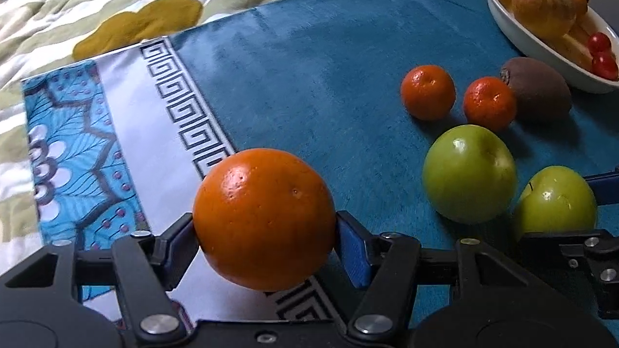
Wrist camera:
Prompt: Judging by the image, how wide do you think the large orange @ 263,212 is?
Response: The real width of the large orange @ 263,212 is roughly 5.4 cm.

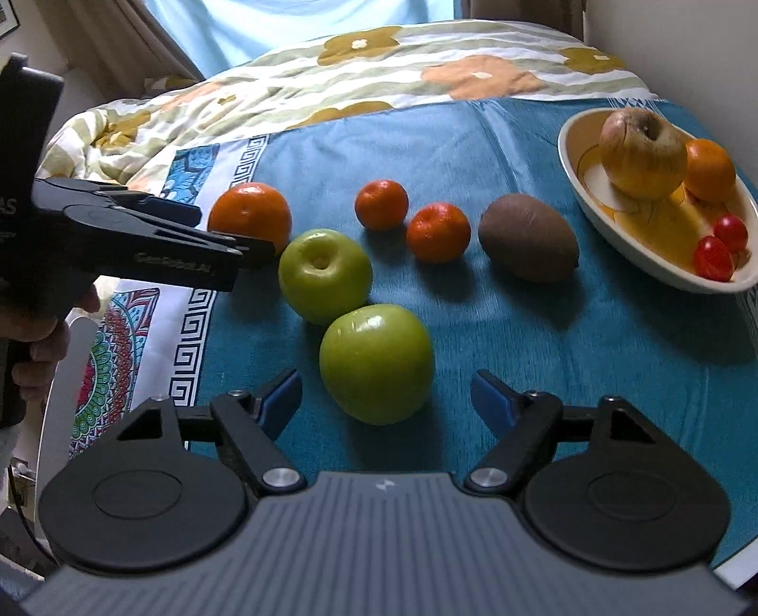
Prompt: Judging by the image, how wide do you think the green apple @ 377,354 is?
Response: The real width of the green apple @ 377,354 is roughly 5.2 cm.

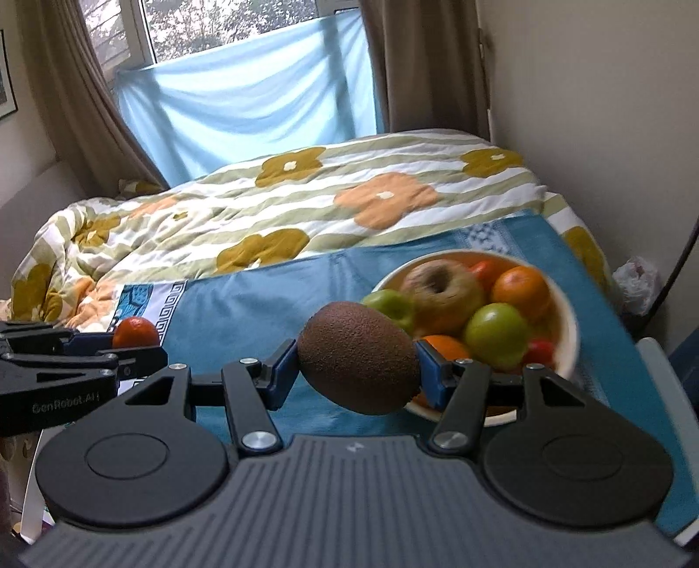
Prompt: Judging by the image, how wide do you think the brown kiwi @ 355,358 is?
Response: The real width of the brown kiwi @ 355,358 is roughly 5.4 cm.

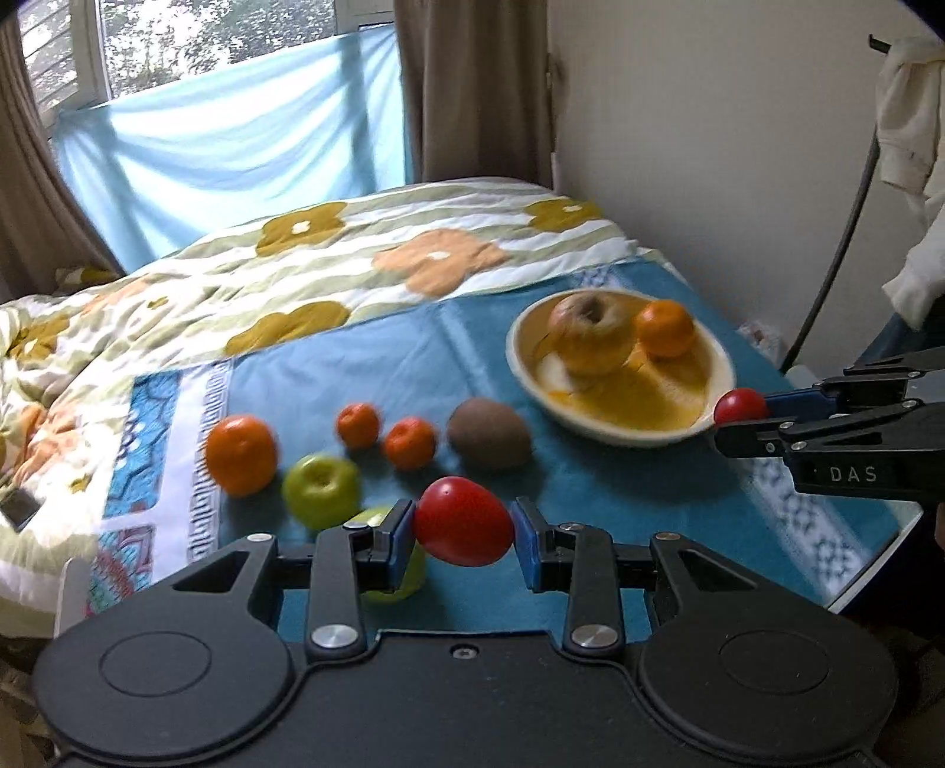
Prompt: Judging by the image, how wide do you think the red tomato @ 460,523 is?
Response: The real width of the red tomato @ 460,523 is roughly 3.3 cm.

